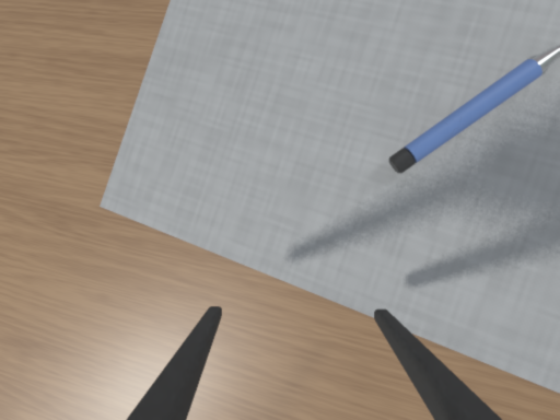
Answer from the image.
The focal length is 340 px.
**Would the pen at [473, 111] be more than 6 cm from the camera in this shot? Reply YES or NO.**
YES

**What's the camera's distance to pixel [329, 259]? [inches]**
6.2 in

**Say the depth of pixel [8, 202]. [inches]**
7.9 in

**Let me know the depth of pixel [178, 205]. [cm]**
17.6 cm

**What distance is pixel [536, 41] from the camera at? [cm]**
14.4 cm

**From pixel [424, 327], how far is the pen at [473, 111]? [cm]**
9.5 cm

